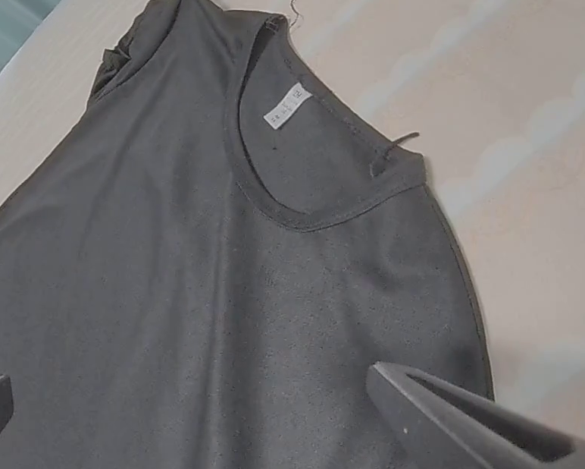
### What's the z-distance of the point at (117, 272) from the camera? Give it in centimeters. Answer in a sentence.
The range from the camera to the point at (117, 272) is 26.7 centimetres.

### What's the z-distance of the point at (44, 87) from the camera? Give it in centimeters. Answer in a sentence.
The range from the camera to the point at (44, 87) is 60.1 centimetres.

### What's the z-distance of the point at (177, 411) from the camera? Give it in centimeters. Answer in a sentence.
The range from the camera to the point at (177, 411) is 19.6 centimetres.

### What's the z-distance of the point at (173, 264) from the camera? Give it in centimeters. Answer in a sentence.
The range from the camera to the point at (173, 264) is 24.1 centimetres.

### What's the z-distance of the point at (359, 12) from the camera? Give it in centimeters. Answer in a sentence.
The range from the camera to the point at (359, 12) is 24.4 centimetres.

